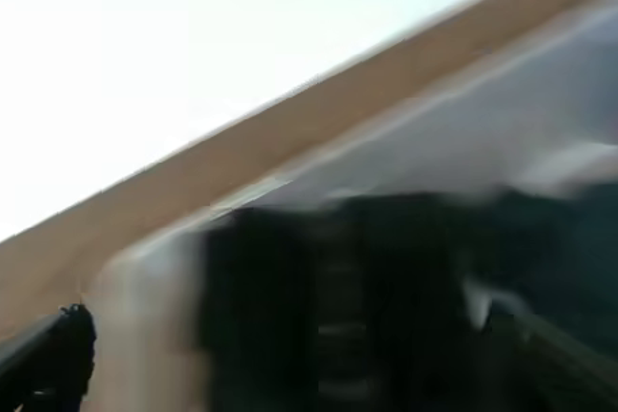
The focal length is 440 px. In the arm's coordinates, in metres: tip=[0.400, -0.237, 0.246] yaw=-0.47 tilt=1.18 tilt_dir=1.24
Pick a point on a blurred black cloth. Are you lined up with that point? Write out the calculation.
Blurred black cloth: at (343, 290)
Where the gripper would land if lowered straight down: below the image
Error right in the image ≈ -0.010 m
Error up in the image ≈ 0.078 m
Image right, in the arm's axes = (cos(yaw), sin(yaw)) = (cos(-0.47), sin(-0.47)) = (0.892, -0.453)
Image up, in the arm's axes = (-sin(yaw), cos(yaw)) = (0.453, 0.892)
Move = error right * image right + error up * image up = -0.010 * (0.892, -0.453) + 0.078 * (0.453, 0.892) = (0.026, 0.074) m
New position = tip + move = (0.400, -0.237) + (0.026, 0.074) = (0.426, -0.163) m
Length of the move = sqrt(0.026^2 + 0.074^2) = 0.078 m
Lined up (within 0.02 m)? 0.078 >= 0.02, so no
